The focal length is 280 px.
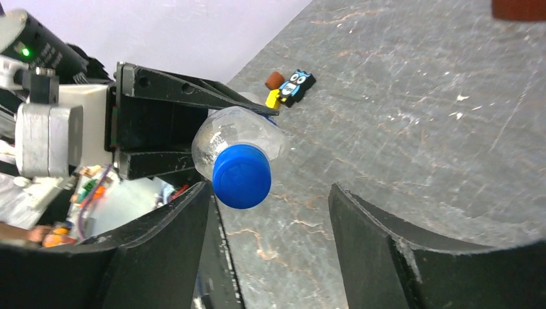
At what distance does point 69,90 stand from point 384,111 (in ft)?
1.111

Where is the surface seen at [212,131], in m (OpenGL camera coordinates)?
(-0.038, 0.016, -0.182)

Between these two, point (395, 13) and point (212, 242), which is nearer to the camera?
point (212, 242)

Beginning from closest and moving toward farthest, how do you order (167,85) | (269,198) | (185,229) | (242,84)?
(185,229), (167,85), (269,198), (242,84)

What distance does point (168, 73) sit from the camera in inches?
8.69

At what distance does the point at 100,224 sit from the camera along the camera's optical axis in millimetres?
731

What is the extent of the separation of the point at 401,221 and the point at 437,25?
0.409m

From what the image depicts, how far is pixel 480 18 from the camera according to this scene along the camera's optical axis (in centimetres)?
35.3

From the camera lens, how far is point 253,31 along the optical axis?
0.744 metres

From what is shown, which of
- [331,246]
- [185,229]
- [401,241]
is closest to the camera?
[401,241]

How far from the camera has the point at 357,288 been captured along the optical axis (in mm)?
100

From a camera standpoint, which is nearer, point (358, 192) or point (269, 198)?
point (358, 192)

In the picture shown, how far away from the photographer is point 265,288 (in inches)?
13.16

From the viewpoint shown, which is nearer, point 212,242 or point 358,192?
point 358,192

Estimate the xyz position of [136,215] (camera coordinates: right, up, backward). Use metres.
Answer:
(-0.311, -0.139, -0.636)

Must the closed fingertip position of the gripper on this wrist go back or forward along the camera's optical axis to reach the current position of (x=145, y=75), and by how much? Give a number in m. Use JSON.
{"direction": "forward", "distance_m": 0.047}

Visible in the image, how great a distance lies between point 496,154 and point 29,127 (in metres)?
0.361

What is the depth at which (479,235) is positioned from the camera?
0.236 m

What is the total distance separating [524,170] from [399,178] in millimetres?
103

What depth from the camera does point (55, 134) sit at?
6.04 inches

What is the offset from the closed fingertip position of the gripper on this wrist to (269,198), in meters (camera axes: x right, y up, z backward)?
(-0.002, -0.047, -0.261)

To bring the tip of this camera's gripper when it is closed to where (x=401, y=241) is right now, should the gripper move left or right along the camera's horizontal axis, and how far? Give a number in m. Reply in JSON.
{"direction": "right", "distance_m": 0.035}

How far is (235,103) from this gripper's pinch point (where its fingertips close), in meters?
0.107

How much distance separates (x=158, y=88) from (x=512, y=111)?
0.328 metres

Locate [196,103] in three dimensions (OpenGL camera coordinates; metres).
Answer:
(-0.060, 0.041, -0.223)

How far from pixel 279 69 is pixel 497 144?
424mm

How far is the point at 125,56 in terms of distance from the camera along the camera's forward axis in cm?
67.8
